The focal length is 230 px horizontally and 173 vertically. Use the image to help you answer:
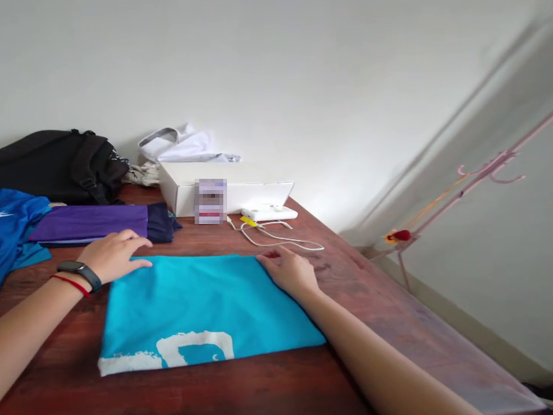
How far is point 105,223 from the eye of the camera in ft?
1.393

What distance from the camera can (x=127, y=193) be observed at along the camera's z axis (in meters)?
0.679

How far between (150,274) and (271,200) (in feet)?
1.503

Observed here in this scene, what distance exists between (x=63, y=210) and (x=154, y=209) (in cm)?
22.0

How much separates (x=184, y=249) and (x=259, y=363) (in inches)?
11.14

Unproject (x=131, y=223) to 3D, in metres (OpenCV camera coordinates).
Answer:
(-0.323, 0.044, 0.465)

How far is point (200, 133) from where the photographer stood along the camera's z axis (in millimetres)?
874

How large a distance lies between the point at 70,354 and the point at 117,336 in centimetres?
6.7

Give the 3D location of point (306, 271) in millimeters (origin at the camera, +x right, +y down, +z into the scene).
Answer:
(49, 149, 445)

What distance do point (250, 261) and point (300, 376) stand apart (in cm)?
23.4

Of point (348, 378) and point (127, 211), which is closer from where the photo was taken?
point (348, 378)

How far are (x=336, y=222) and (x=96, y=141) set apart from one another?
4.731 feet

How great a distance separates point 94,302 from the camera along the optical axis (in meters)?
0.287

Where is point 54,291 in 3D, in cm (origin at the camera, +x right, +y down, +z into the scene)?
(-25.9, 13.3, 20.1)

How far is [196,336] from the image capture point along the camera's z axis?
294 millimetres

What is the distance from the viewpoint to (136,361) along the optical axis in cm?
22.9

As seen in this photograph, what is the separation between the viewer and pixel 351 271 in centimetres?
57.4

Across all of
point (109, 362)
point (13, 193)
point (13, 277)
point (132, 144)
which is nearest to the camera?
point (109, 362)

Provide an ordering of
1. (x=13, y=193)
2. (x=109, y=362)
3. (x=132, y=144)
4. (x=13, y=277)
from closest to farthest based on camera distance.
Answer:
1. (x=109, y=362)
2. (x=13, y=277)
3. (x=13, y=193)
4. (x=132, y=144)

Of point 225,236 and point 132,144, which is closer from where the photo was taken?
point 225,236

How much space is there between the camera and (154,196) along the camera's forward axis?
70.3 centimetres

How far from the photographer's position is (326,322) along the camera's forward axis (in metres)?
0.370

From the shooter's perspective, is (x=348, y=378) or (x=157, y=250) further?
(x=157, y=250)
